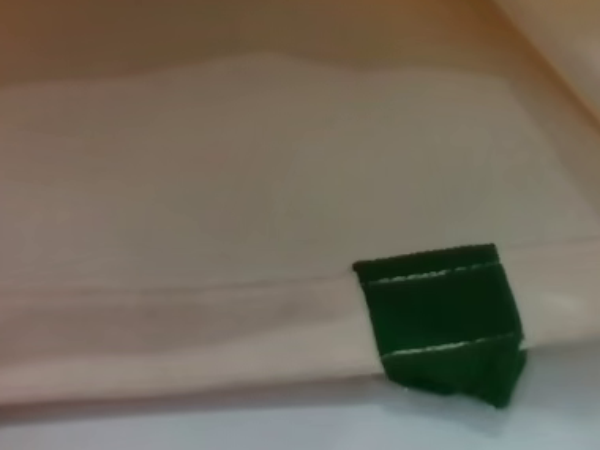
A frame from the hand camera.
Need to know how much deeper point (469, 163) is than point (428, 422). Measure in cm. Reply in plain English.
The depth gap between point (428, 422) and the farther point (469, 163) is 5 centimetres.
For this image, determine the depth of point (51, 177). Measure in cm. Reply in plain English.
The distance from the camera to point (51, 177) is 23 centimetres.
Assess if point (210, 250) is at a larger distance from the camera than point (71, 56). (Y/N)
N.
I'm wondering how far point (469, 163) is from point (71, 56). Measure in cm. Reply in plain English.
The distance from point (71, 56) to point (469, 163) is 11 centimetres.
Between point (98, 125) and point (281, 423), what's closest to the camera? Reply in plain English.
Point (98, 125) and point (281, 423) differ in depth, and the closer of them is point (281, 423).
